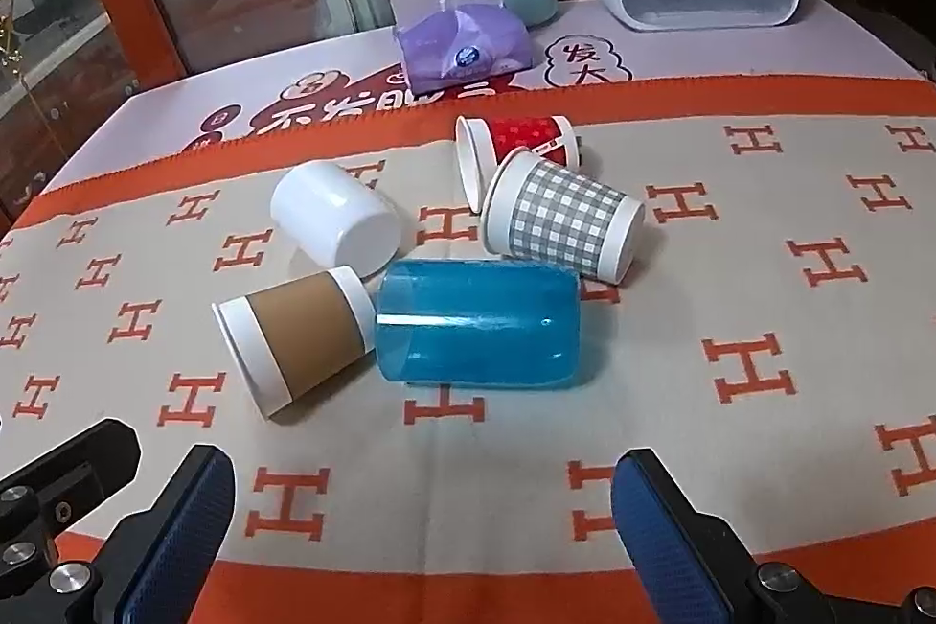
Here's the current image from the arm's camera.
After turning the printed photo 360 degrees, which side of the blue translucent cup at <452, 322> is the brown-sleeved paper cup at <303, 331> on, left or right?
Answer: left
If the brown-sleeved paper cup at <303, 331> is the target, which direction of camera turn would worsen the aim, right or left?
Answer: right
